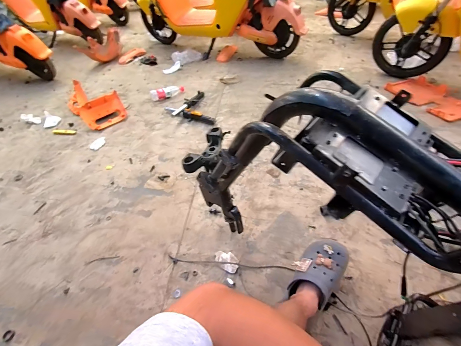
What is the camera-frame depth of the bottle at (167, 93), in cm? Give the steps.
Opposite edges: (150, 96), (184, 88)
Physical size across the line of sight ≈ 22.8 cm
Apparent size = √((184 - 150)² + (96 - 88)²) = 35 px
Focal length ≈ 250 px
Depth = focal length × physical size / apparent size = 250 × 22.8 / 35 = 162.9 cm
